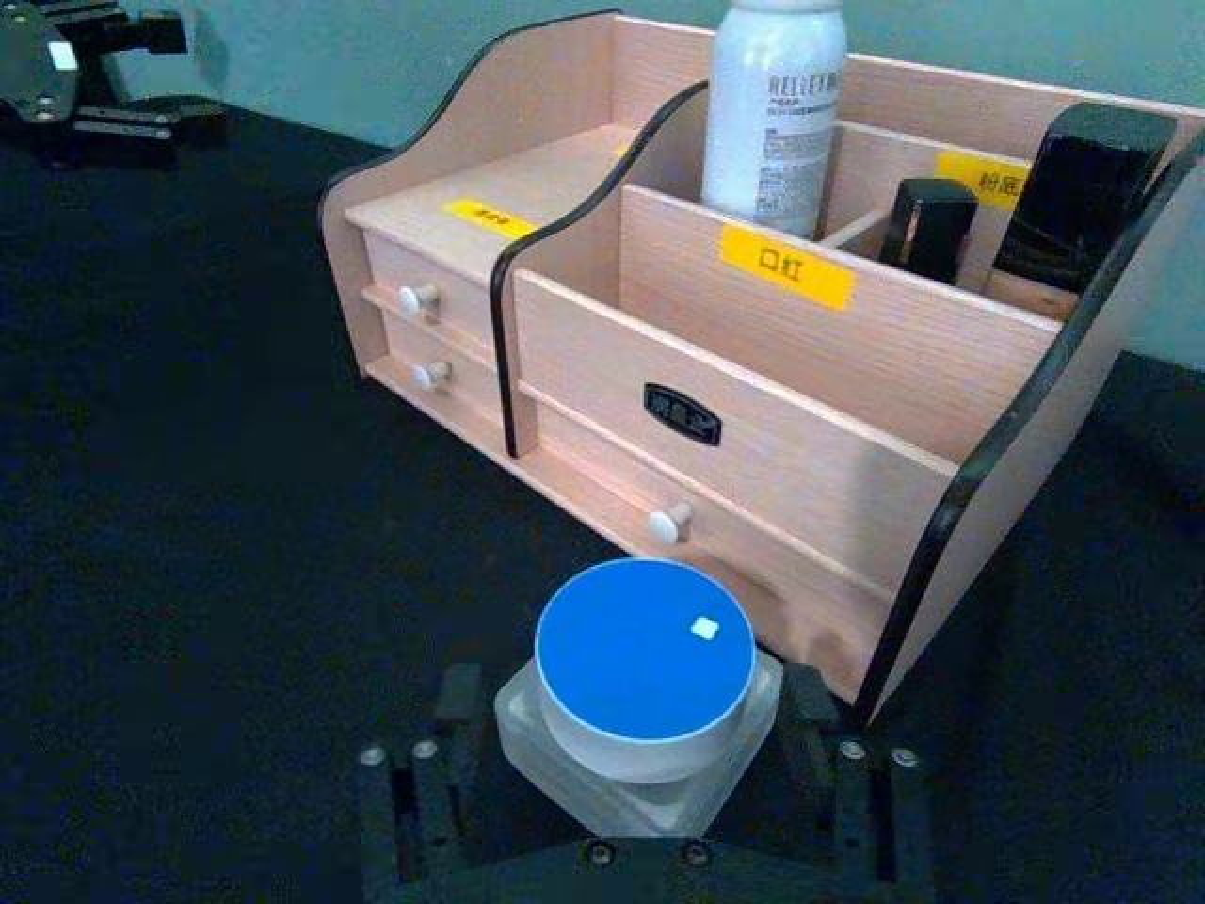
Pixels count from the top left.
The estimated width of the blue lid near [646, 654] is 5.2 centimetres.
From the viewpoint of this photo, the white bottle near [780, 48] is 22.8 centimetres away.
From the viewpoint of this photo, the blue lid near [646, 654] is 17.8 centimetres away.
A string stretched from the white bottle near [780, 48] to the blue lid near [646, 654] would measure 18.7 centimetres.
